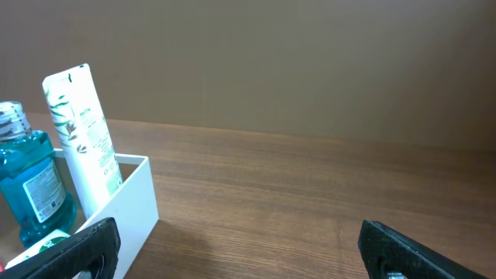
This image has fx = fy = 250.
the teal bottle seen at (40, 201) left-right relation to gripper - left
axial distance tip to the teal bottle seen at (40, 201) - 152 millimeters
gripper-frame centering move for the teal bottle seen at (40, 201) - 232 millimeters to the left and 110 millimeters down
